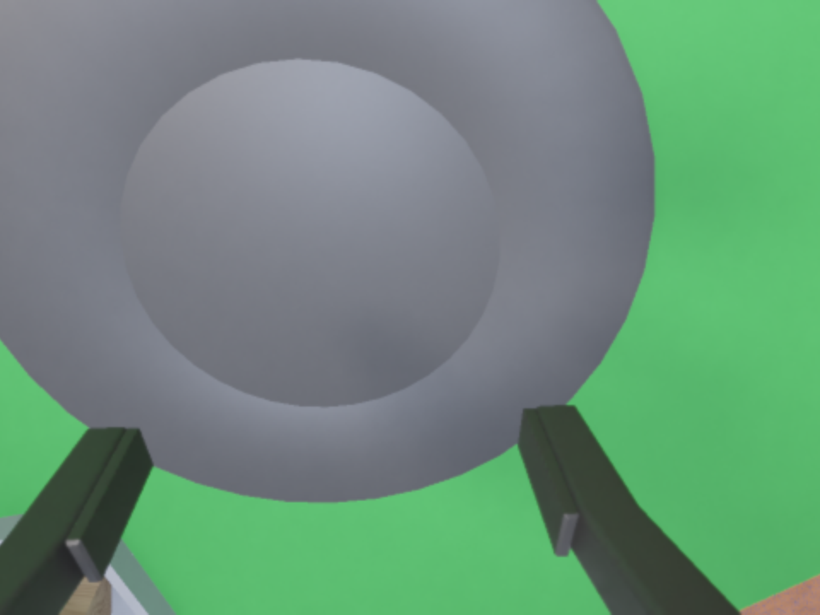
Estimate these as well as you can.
Prompt: Verify: TCP axis passes within 45 millimetres of the plate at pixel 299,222.
Response: yes

Prompt: what's the in-plane offset to the spot at pixel 619,17 from the tool tip's line
Use millimetres. Digits only. Use signs: + is right and down.
Response: 92, -70

Prompt: how should the end effector move to reach the spot at pixel 798,545, relative to itself
Use millimetres. Digits only. Use signs: + is right and down and forward.
Response: 275, 219, 112

Prompt: my fingertips and the spot at pixel 11,445, less than 100 millimetres apart?
Response: no

Prompt: Given the gripper's current pointing direction, how far ahead of the fingertips is the plate in millimetres? Digits only.
Response: 111

